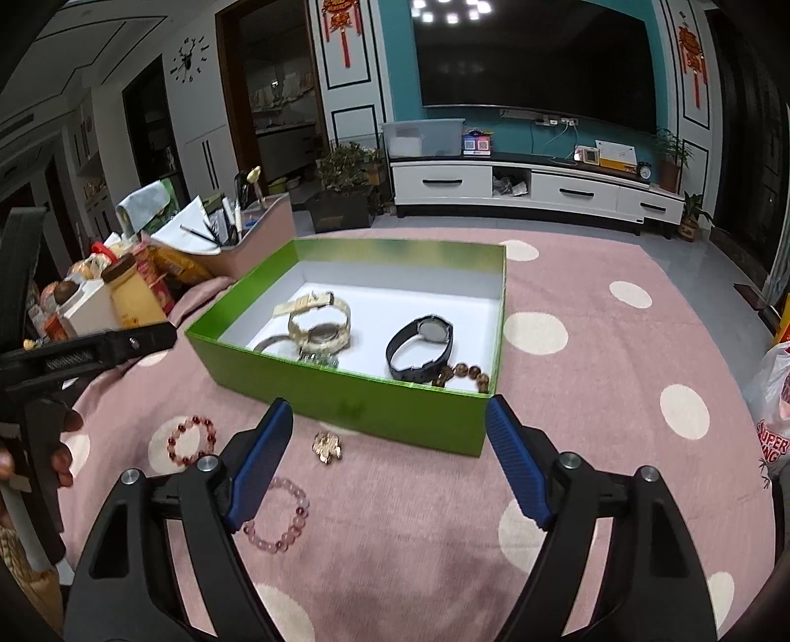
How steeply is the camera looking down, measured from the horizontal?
38°
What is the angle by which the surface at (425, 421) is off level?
90°
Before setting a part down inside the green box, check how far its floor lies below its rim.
0.070 metres
